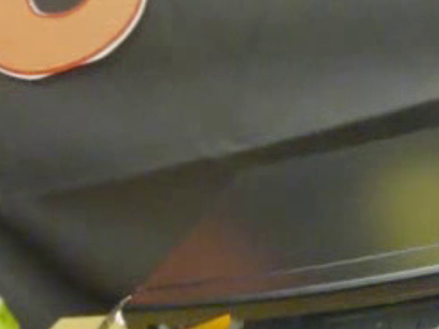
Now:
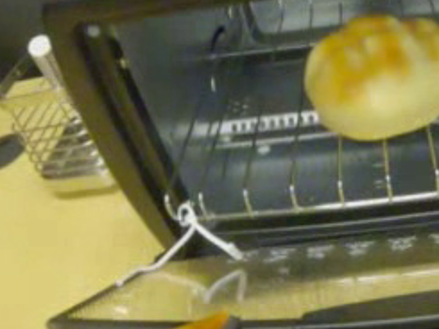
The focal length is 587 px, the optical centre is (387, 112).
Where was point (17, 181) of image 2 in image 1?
out of view
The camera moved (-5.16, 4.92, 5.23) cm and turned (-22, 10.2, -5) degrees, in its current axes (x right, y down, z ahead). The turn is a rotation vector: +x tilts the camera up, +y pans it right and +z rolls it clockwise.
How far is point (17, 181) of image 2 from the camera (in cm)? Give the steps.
Same point in image 1: out of view, so can't triangulate
Estimated depth: about 39.4 cm
